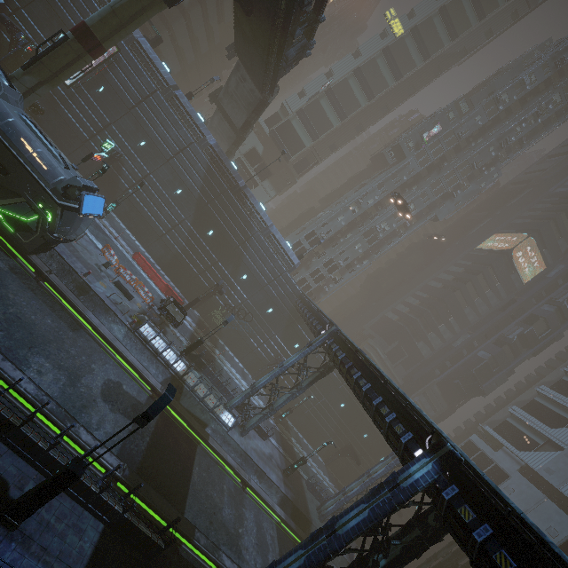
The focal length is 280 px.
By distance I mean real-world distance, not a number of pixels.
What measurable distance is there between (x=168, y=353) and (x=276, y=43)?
2434 cm

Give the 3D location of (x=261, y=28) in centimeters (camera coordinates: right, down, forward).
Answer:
(-164, -1850, 2059)

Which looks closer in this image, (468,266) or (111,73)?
(111,73)

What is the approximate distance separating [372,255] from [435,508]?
46.4m

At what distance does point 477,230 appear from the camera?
65.8 meters

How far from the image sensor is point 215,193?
108 ft

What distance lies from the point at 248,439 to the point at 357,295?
2154 inches

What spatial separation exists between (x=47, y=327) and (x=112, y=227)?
643 inches

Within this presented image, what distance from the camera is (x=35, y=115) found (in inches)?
1142

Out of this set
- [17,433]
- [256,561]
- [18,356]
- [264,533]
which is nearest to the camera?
[17,433]

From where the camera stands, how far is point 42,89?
1888 cm

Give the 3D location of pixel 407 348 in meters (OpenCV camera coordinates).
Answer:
(25.33, 13.16, 58.09)

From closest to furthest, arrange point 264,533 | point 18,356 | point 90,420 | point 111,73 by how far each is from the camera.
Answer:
point 18,356, point 90,420, point 264,533, point 111,73

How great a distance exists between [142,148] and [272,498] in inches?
1440

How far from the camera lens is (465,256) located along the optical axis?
6500cm

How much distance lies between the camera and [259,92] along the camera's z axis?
30.2m

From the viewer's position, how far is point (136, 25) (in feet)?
62.8

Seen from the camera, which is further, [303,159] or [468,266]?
[468,266]

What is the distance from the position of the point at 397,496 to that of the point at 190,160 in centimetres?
3371

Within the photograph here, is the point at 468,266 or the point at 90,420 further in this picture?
the point at 468,266

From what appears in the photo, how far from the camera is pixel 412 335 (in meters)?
58.3

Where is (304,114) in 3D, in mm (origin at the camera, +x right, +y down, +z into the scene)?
(3543, -28724, 48250)

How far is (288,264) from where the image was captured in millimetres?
36344
